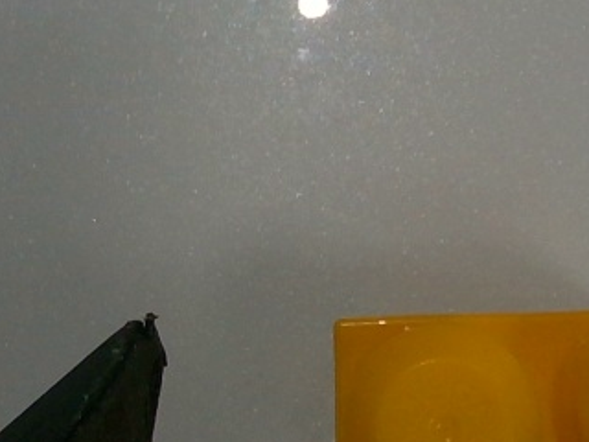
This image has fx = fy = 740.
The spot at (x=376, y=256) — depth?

Approx. 16.4 cm

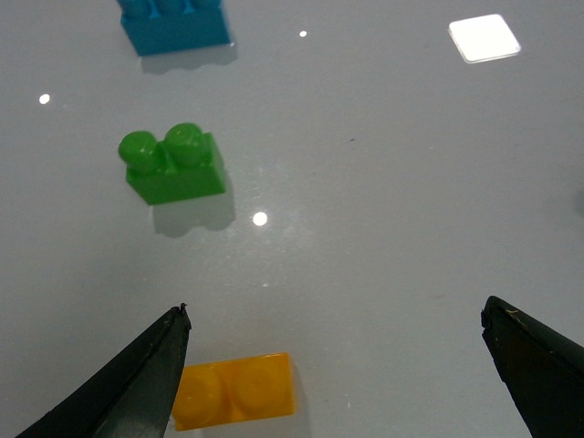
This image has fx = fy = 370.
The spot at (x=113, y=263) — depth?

Approx. 27.7 cm

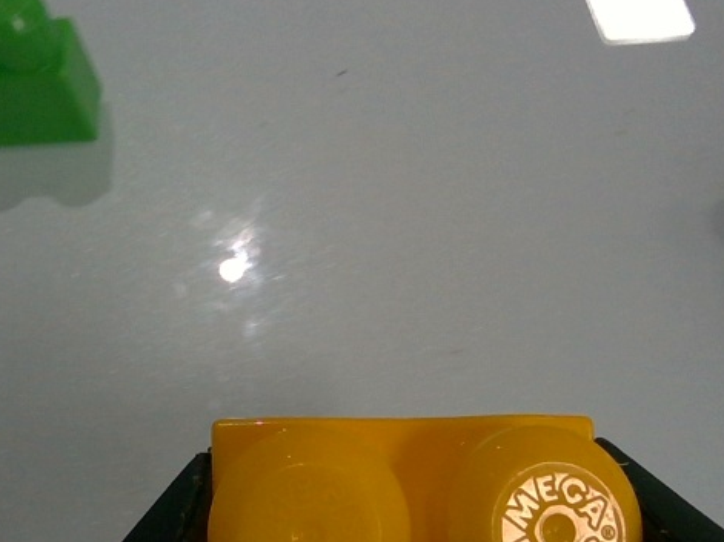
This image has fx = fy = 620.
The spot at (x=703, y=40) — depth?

Approx. 31.3 cm

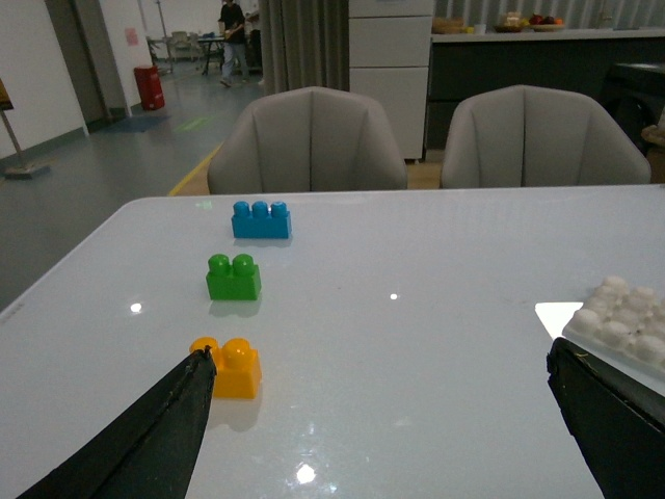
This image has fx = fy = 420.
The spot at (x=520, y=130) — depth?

Approx. 93.3 cm

